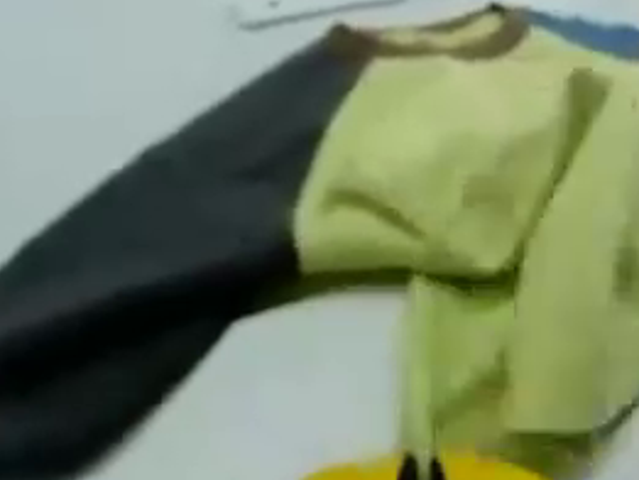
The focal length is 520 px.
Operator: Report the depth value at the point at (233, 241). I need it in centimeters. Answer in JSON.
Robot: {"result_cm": 20.1}
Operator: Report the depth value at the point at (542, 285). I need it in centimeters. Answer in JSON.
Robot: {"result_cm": 13.4}
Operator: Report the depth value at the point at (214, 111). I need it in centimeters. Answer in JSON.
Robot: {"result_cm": 27.5}
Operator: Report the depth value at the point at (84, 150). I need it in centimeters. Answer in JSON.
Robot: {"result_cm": 26.7}
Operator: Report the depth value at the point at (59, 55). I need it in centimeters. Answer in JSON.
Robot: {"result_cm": 36.2}
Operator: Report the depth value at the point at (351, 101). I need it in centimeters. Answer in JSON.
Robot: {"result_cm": 26.5}
